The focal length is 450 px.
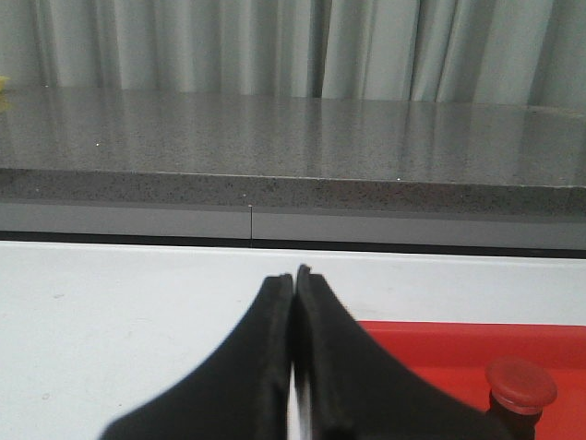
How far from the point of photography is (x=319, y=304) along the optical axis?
102 millimetres

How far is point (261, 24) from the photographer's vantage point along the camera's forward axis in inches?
40.96

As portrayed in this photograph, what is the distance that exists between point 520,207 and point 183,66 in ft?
2.746

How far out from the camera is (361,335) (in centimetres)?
8.8

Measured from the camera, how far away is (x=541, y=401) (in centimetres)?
26.1

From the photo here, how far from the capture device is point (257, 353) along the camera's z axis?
0.266ft

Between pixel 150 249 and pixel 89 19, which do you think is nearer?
pixel 150 249

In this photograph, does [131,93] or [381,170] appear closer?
[381,170]

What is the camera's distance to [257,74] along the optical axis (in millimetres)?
1082

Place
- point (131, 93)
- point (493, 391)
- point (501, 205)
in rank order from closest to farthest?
point (493, 391) → point (501, 205) → point (131, 93)

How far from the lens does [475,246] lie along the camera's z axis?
57.6 centimetres

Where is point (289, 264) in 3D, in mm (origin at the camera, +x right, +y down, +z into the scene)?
(-4, 53, 540)

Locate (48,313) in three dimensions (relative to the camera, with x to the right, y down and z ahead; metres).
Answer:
(-0.233, 0.088, 0.439)

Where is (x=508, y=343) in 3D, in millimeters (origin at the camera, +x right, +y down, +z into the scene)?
(180, 103, 386)

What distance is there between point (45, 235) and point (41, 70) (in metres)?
0.730

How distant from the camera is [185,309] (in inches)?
17.78

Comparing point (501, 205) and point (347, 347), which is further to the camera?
point (501, 205)

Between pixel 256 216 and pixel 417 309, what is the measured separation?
0.218 metres

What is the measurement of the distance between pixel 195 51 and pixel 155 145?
0.509 metres

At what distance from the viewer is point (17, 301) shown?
456mm

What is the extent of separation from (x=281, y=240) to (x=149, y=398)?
272 millimetres

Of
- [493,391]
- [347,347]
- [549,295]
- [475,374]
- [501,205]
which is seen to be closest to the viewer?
[347,347]

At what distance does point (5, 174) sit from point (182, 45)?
636mm
